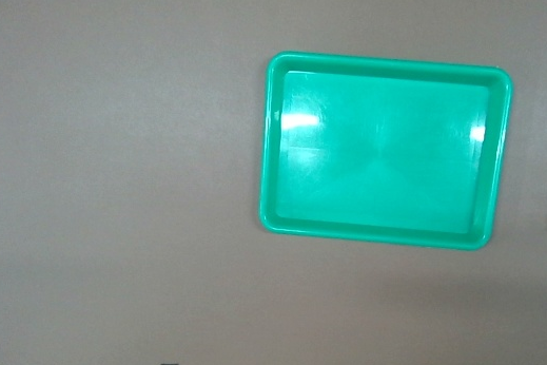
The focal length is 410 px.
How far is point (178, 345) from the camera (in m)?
0.67
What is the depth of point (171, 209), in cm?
62.6
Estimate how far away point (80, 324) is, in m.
0.67
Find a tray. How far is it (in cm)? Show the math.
Position in the image: (383, 149)
Endpoints: (263, 141), (501, 160)
Span in the image = sqrt((501 - 263)^2 + (160 - 141)^2) = 239 px
Real span: about 33.5 cm
Depth = focal length * real span / span in the image = 410 * 33.5 / 239 = 57.5 cm
